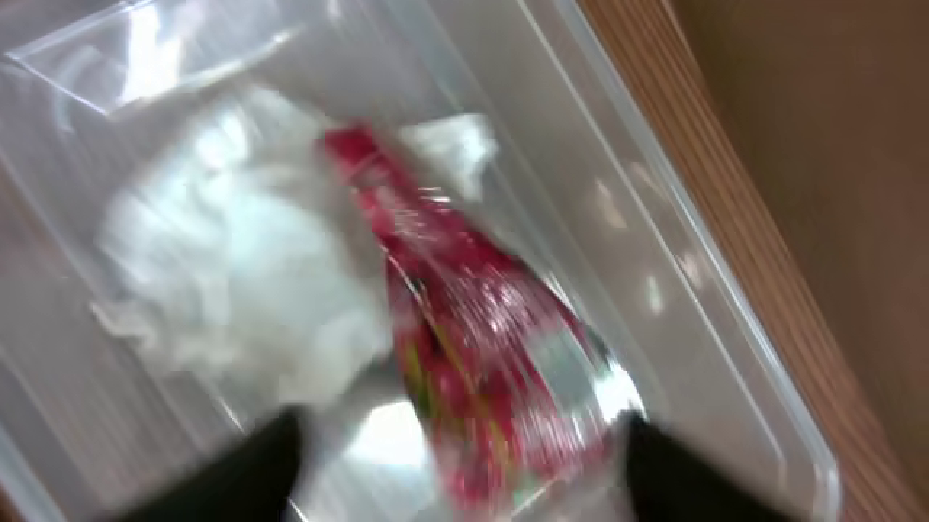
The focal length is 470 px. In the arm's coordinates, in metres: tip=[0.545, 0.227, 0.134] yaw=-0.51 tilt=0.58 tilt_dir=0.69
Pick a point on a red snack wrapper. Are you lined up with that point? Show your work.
Red snack wrapper: pixel (465, 348)
Spot straight below the gripper: (407, 366)
Offset right in the picture ≈ 0.019 m
Offset up in the picture ≈ 0.009 m
Picture right, in the arm's axes = (cos(yaw), sin(yaw)) = (cos(-0.51), sin(-0.51)) = (0.873, -0.488)
Picture up, in the arm's axes = (-sin(yaw), cos(yaw)) = (0.488, 0.873)
Move = offset right × picture right + offset up × picture up = 0.019 × (0.873, -0.488) + 0.009 × (0.488, 0.873) = (0.021, -0.001) m
Goal = tip + move = (0.545, 0.227) + (0.021, -0.001) = (0.566, 0.226) m
Distance to move = √(0.021² + (-0.001)²) = 0.021 m
Lined up (within 0.02 m)? 0.021 ≥ 0.02, so no
